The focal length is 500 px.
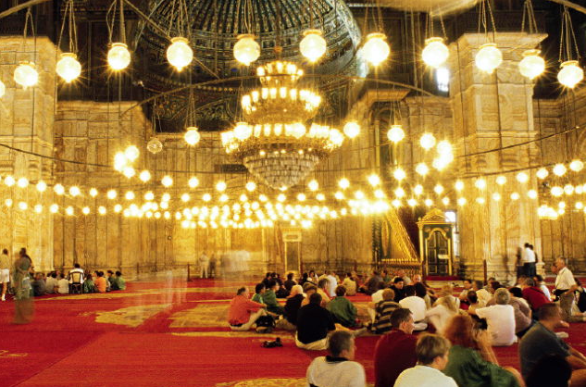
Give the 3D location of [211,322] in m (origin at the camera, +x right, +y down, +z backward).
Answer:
(-1.17, 1.85, -6.99)

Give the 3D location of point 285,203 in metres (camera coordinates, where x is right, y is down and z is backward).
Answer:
(-0.29, 0.35, -17.24)

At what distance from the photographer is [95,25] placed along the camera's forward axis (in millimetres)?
14980

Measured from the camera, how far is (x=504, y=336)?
17.2 ft

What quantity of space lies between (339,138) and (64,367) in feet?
25.4

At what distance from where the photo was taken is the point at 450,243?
14.3 metres

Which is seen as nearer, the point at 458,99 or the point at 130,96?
the point at 458,99

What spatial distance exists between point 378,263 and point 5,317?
39.2ft

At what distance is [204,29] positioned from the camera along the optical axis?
811 inches

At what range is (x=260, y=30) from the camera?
2156cm

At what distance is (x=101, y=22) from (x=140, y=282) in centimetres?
817

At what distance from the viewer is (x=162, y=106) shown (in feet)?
68.3

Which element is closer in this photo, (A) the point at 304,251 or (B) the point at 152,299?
(B) the point at 152,299

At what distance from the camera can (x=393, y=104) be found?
16.3m

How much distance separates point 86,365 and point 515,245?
1009cm

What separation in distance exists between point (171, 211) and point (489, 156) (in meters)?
12.0

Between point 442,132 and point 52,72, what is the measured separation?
1147 cm

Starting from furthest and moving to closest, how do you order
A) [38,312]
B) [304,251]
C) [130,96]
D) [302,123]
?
[304,251] → [130,96] → [302,123] → [38,312]

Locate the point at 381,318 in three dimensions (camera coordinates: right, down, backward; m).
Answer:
(0.96, 1.38, -5.54)

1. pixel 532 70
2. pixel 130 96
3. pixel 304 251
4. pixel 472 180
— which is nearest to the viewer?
pixel 532 70

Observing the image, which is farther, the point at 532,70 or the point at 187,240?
the point at 187,240

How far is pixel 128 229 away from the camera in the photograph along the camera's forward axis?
15938mm

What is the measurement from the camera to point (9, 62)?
453 inches
